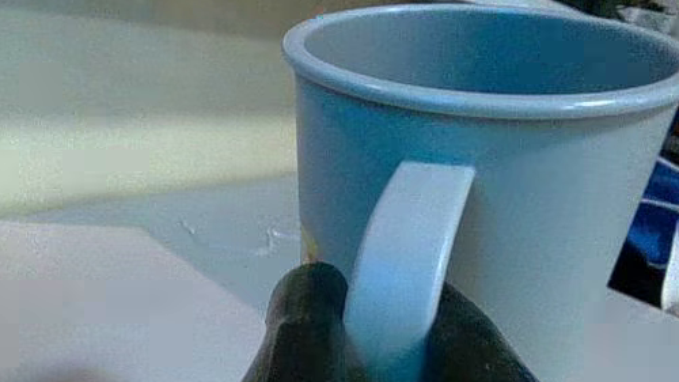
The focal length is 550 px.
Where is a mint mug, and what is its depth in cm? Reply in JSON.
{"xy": [478, 143], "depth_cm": 8.4}
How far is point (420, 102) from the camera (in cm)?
8.2
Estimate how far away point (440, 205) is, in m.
0.079
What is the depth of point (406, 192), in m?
0.081
